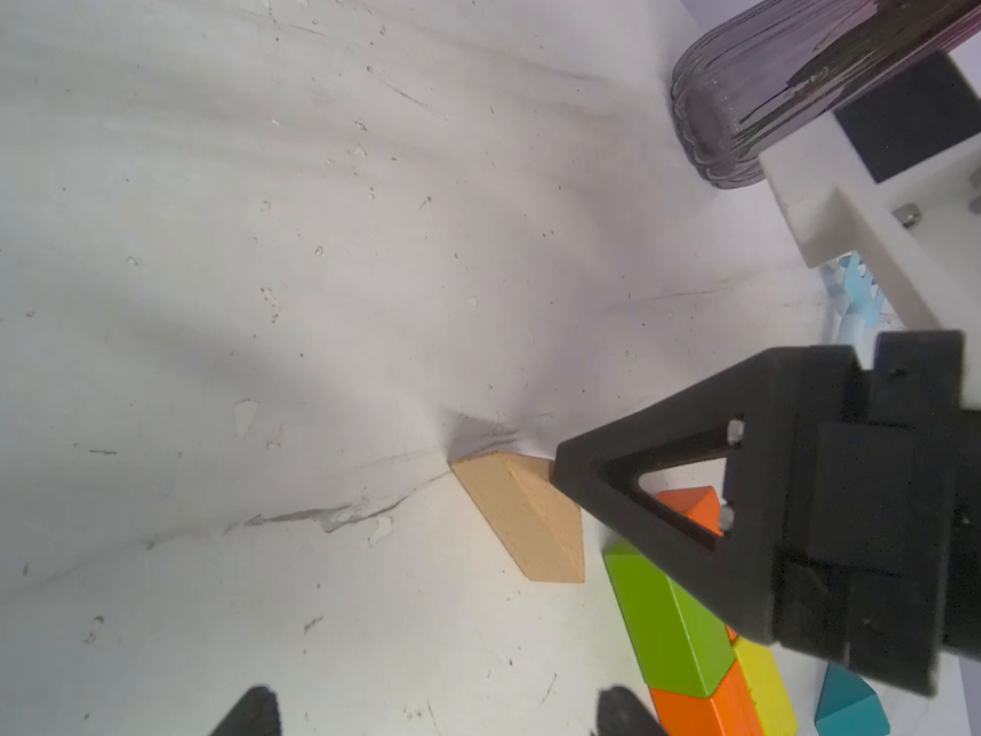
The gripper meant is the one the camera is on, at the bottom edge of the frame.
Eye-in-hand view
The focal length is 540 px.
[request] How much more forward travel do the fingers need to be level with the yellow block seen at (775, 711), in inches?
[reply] approximately 4.1 inches
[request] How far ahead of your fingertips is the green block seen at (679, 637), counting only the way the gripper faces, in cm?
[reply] approximately 9.9 centimeters
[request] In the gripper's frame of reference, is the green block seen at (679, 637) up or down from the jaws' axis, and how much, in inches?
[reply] down: 3.6 inches
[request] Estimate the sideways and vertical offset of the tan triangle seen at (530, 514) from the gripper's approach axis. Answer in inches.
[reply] right: 1.2 inches / down: 1.2 inches
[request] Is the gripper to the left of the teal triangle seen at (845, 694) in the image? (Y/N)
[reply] Y
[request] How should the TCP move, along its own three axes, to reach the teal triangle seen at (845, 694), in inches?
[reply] right: 10.0 inches / down: 8.5 inches / forward: 6.6 inches
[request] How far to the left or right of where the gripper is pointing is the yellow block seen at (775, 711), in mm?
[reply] right: 156 millimeters
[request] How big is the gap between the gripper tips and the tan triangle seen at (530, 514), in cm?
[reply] approximately 10.5 centimeters
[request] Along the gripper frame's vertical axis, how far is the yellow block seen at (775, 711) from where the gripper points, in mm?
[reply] down: 144 millimeters
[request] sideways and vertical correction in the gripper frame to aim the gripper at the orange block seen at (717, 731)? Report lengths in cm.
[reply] right: 11.4 centimeters / down: 12.5 centimeters
